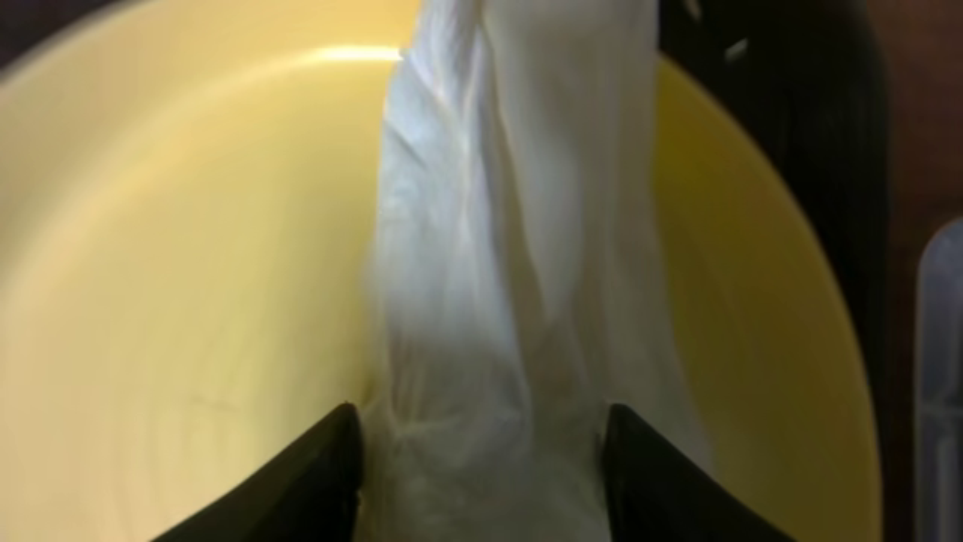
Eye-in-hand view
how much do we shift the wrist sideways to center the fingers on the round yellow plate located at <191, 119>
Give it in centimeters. Close to 6.0 cm left.
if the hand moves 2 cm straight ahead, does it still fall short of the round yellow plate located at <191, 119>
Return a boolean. true
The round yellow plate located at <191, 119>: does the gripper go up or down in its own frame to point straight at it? Move the gripper up.
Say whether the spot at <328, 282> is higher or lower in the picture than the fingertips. In the picture, the spot at <328, 282> appears higher than the fingertips.
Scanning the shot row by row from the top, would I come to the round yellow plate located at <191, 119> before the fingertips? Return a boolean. True.
